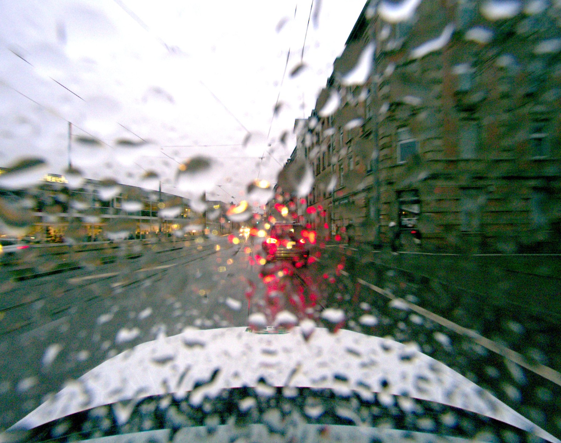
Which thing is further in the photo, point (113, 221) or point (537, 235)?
point (113, 221)

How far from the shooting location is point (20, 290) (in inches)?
243

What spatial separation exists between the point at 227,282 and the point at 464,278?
21.9 ft

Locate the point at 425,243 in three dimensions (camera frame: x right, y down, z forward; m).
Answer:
(7.79, 1.18, 14.95)

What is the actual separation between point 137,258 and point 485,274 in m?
14.5

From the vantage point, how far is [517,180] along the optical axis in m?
15.3

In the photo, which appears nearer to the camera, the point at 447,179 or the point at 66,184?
the point at 447,179

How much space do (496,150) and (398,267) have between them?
10.7m

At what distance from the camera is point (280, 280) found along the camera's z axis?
9578 millimetres

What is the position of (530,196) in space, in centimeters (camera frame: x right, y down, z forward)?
(1345, -135, 1530)

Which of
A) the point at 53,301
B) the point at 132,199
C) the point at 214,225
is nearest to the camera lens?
the point at 53,301

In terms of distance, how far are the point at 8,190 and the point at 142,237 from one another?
14.7 m

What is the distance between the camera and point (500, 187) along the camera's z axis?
49.3 feet

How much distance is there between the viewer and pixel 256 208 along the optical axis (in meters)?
71.2

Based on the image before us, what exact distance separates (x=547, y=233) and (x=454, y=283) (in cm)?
1311

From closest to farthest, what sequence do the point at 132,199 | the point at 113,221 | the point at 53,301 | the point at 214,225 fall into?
the point at 53,301 → the point at 113,221 → the point at 132,199 → the point at 214,225

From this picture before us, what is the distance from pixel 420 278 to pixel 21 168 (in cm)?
3222

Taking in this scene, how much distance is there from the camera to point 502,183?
15075mm

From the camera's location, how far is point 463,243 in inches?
589

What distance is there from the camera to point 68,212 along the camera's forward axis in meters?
25.1

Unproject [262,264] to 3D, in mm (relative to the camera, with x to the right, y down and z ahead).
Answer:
(-708, 1580, 9645)

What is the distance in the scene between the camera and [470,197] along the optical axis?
596 inches

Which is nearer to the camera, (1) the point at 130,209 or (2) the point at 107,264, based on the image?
(2) the point at 107,264
